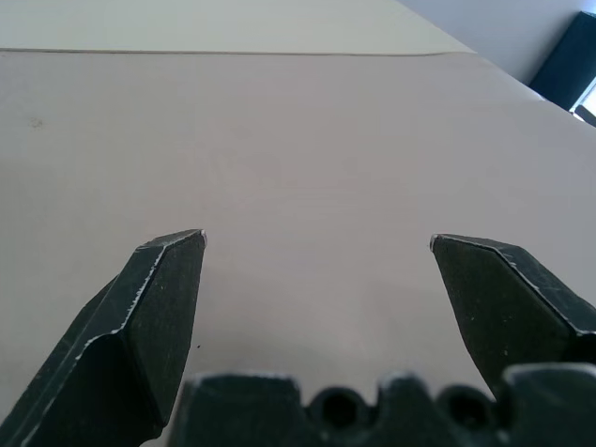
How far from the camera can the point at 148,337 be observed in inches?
2.46

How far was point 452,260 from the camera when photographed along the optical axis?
0.09m

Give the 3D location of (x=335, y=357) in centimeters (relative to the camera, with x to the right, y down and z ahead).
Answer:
(1.1, 3.8, 10.6)

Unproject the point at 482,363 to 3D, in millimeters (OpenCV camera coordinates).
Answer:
(40, 30, 80)

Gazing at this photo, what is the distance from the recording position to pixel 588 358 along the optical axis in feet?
0.20

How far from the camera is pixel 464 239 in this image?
0.09m

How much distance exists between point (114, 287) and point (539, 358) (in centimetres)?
7.5

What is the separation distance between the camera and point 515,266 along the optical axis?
0.232 feet

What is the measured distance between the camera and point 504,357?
7.3 centimetres

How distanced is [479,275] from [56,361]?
0.263ft

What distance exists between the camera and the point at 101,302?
0.06 m

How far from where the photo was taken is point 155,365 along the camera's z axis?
6.4cm

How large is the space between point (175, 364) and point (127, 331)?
2.0 cm

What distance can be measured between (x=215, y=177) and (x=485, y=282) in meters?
0.12

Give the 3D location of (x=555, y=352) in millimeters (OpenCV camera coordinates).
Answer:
(42, 21, 61)

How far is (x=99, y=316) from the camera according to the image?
0.192ft

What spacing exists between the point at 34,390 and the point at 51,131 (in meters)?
0.16
